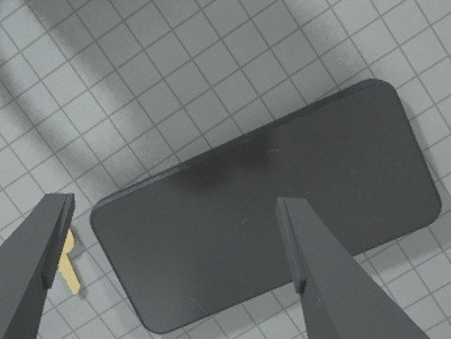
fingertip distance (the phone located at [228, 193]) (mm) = 69
